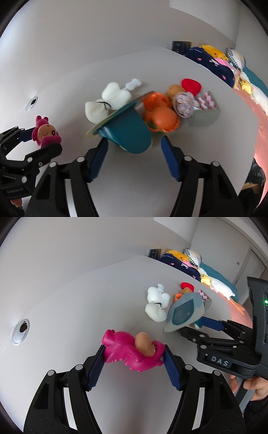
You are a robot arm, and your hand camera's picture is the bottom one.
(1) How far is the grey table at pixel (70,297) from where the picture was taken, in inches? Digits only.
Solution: 7.4
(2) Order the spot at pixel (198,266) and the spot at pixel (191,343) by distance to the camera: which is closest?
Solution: spot at pixel (191,343)
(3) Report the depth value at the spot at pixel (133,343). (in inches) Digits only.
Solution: 4.0
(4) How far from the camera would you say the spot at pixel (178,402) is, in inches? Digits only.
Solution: 4.0
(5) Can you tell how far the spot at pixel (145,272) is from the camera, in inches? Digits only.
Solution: 12.2
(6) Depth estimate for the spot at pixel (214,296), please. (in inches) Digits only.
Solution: 13.1
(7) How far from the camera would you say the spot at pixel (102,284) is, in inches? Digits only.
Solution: 9.1
